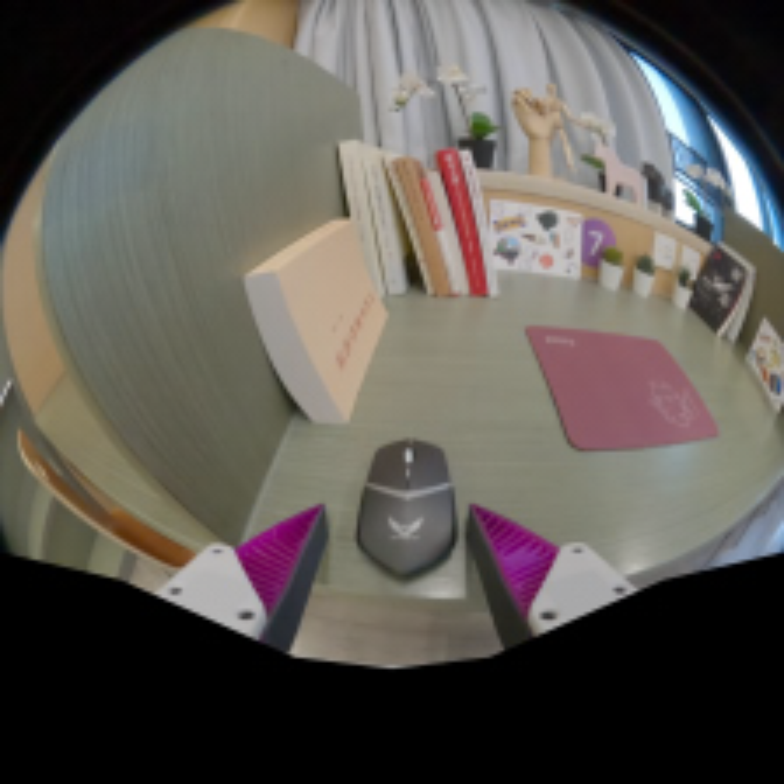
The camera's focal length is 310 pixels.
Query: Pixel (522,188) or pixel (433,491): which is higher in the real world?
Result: Pixel (522,188) is higher.
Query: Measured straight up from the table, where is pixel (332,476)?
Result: It's 0.0cm up.
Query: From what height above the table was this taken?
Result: It's 20.2cm up.
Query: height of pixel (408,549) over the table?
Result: It's 2.8cm up.
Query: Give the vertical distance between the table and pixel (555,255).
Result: Its height is 4.3cm.
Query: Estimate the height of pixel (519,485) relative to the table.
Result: It's 0.0cm up.
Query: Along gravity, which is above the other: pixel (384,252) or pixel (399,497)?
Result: It's pixel (384,252).
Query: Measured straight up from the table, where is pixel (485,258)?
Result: It's 6.8cm up.
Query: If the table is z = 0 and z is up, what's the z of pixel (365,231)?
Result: Its height is 11.6cm.
